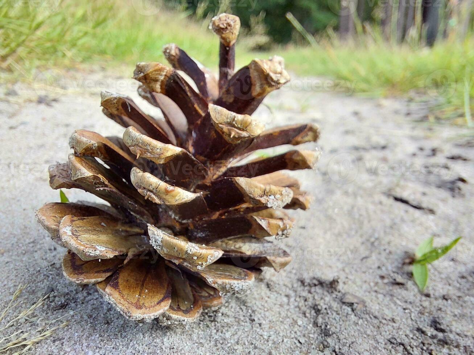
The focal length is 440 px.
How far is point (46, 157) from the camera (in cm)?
17.8
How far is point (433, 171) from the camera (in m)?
0.205
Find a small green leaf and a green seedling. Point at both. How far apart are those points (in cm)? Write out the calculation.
Small green leaf: pixel (436, 253), depth ≈ 14.2 cm
Green seedling: pixel (427, 259), depth ≈ 14.3 cm
Offset in the image plane ≈ 0.3 cm
Depth offset = 14.3 - 14.2 = 0.1 cm
Straight-line distance = sqrt(offset in the image plane^2 + depth offset^2) = sqrt(0.3^2 + 0.1^2) = 0.3 cm
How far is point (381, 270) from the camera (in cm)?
14.8
